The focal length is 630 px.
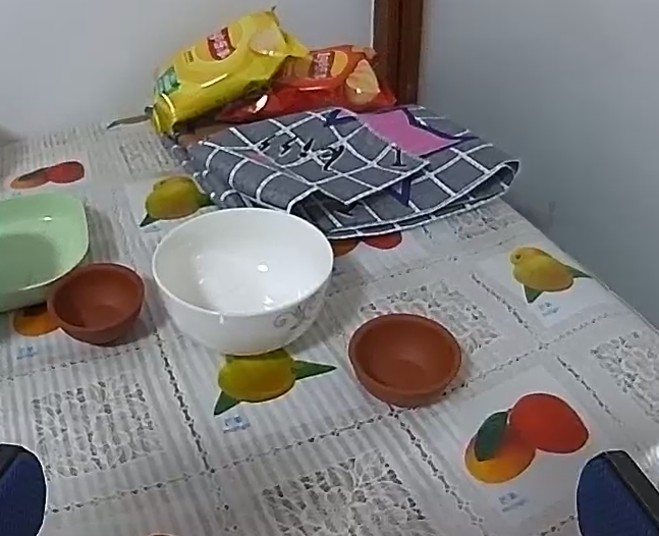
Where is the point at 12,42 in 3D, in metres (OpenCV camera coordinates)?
(-0.375, -0.270, 0.646)

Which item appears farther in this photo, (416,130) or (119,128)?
(119,128)

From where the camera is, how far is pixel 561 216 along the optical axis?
0.696 metres

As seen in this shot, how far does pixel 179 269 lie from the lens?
1.429 feet

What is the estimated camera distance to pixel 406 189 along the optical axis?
566 millimetres

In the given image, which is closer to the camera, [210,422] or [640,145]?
[210,422]

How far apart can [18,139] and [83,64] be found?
124 millimetres

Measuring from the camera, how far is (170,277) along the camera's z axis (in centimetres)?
42.0

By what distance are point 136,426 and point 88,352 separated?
8.5 centimetres

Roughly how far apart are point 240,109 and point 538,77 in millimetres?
341

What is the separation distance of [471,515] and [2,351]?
341 millimetres

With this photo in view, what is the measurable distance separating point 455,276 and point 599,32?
1.009 feet

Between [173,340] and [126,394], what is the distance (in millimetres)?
58

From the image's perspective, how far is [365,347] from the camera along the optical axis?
40.5 centimetres

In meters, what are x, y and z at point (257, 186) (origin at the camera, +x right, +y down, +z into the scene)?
(-0.058, -0.066, 0.504)

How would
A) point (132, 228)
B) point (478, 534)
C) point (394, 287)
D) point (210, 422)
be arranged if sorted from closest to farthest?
point (478, 534) → point (210, 422) → point (394, 287) → point (132, 228)

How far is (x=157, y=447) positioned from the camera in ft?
1.168

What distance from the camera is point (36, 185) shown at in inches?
24.01

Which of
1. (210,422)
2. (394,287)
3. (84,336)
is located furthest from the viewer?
(394,287)

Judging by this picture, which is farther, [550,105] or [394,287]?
[550,105]

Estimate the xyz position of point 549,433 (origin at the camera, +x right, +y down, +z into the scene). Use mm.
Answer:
(139, 104, 369)

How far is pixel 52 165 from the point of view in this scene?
647mm

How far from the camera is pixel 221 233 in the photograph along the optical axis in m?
0.462
